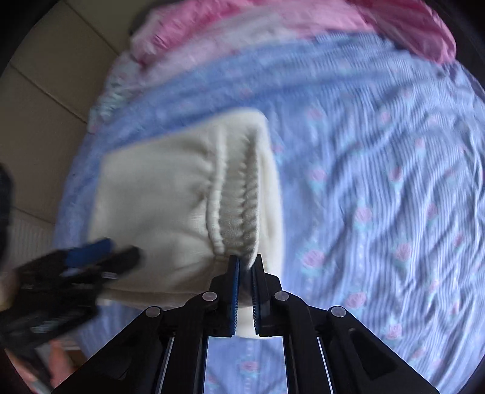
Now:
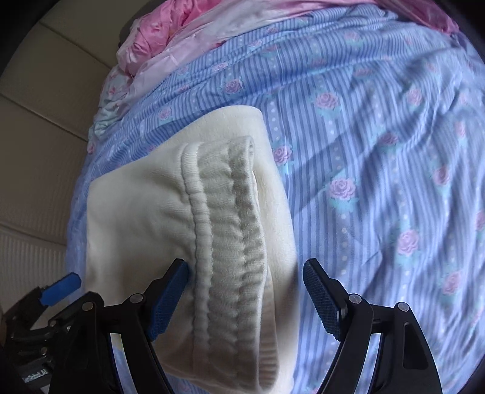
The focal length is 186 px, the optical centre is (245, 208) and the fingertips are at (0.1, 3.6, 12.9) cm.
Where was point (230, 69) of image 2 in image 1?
[243, 78]
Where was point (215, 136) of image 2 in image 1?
[232, 128]
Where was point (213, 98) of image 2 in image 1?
[227, 99]
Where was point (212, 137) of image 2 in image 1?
[230, 129]
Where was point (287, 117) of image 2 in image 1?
[283, 123]
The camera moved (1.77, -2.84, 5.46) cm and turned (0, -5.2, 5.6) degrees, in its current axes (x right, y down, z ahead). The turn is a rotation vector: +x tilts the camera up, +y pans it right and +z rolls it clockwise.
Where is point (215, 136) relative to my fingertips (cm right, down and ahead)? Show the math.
Match in image 1: (232, 128)
Lens distortion: small
Corrected for the turn = (232, 128) rotated by (0, 5.2, -5.6) degrees = (241, 129)
Disparity in x = 241 - 215 = 26 px
Pixels from centre = 241 - 245 = -4 px
Depth = (focal length * move right - pixels from centre * move ahead) / disparity = (186 * 1.77 - (-4) * 5.46) / 26 = (329.22 - (-21.84)) / 26 = 351.06 / 26 = 13.5 cm
Right of the camera: about -2.3 cm
Down from the camera: about -5.5 cm
From the fingertips = (right, down, depth) - fingertips = (-2.3, -5.5, 13.5) - (0.1, 3.6, 12.9) = (-2.4, -9.1, 0.6) cm
Would closing now pinch that exact spot? no
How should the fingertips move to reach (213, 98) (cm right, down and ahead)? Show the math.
Match in image 1: (227, 99)
Lens distortion: large, but it has little effect on this depth
Corrected for the turn = (227, 99) rotated by (0, 5.2, -5.6) degrees = (233, 101)
Disparity in x = 233 - 213 = 20 px
Pixels from centre = 233 - 245 = -12 px
Depth = (focal length * move right - pixels from centre * move ahead) / disparity = (186 * 1.77 - (-12) * 5.46) / 20 = (329.22 - (-65.52)) / 20 = 394.74 / 20 = 19.7 cm
Right of the camera: about -3.8 cm
Down from the camera: about -13.3 cm
From the fingertips = (right, down, depth) - fingertips = (-3.8, -13.3, 19.7) - (0.1, 3.6, 12.9) = (-3.9, -16.9, 6.8) cm
Would closing now pinch that exact spot? no
